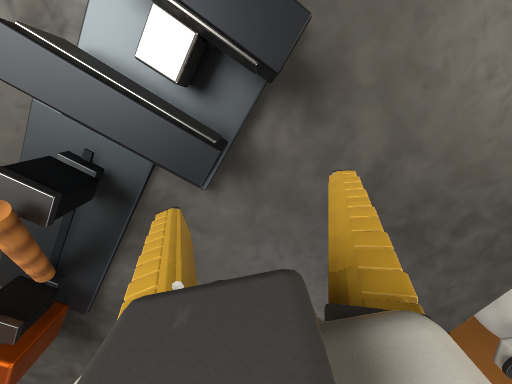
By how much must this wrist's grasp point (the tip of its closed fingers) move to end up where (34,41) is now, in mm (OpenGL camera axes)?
(-178, 131, 7)

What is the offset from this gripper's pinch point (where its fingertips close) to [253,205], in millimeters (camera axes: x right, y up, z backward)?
(-4, -11, -151)

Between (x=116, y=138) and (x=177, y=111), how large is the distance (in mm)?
65

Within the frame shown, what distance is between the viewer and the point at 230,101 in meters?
0.246

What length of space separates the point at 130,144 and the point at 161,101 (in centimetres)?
5.9

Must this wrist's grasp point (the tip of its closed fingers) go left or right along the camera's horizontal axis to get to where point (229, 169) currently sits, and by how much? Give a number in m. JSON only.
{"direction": "left", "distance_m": 0.039}

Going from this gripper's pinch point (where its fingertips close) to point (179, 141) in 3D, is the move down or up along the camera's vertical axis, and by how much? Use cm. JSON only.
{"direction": "up", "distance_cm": 5.8}

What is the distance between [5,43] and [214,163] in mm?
187

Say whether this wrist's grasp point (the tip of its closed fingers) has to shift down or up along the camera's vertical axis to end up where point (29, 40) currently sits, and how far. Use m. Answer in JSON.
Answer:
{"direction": "up", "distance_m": 0.131}

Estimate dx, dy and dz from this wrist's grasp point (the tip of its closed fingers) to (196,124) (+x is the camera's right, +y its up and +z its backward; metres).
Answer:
(-0.064, 0.083, -0.048)

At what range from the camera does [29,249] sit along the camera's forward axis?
24.1 cm

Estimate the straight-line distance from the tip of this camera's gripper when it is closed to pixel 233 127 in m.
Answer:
0.131

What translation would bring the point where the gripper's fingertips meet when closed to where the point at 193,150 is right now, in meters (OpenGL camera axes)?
(-0.061, 0.050, -0.027)

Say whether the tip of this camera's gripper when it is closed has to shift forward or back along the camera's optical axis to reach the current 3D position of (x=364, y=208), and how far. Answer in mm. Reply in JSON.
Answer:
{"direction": "back", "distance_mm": 70}

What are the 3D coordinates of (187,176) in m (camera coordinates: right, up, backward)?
(-0.070, 0.016, -0.206)

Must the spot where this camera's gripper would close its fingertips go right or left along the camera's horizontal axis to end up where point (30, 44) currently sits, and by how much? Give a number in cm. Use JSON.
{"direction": "left", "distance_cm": 18.1}

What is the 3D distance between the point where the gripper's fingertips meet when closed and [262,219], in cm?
16.5

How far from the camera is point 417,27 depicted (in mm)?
237

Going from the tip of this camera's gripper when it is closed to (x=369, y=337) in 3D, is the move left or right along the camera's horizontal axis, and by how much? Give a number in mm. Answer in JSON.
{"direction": "right", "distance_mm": 22}

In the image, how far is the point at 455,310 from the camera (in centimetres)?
42.0
